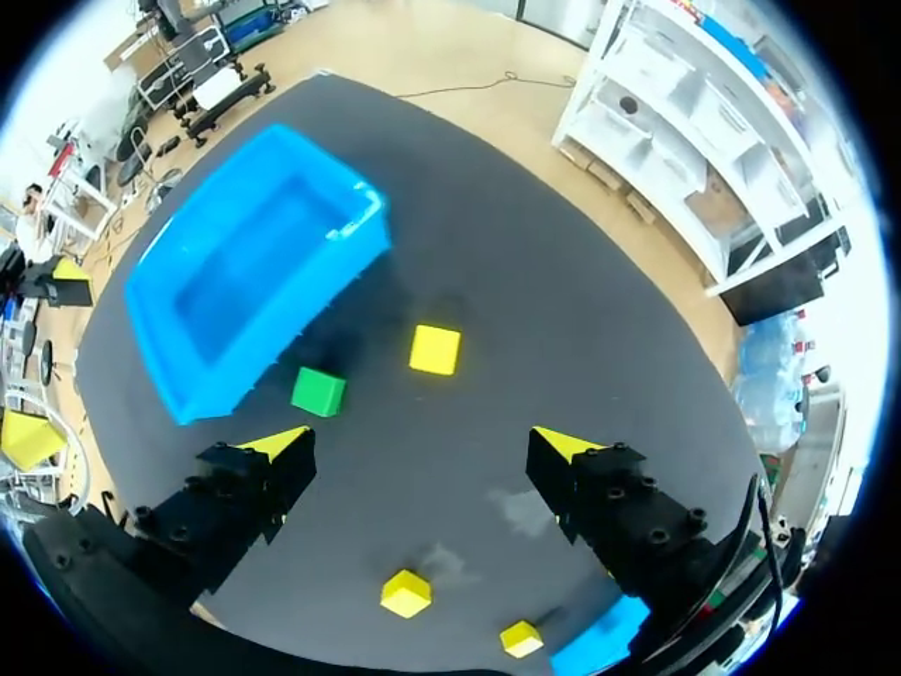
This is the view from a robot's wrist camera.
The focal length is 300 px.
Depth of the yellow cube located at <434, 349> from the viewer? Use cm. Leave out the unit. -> 20.5
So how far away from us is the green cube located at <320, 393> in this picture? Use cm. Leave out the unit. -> 20.2
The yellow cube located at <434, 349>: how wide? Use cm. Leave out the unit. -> 3.4
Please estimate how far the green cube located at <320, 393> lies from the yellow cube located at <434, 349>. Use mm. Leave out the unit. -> 89
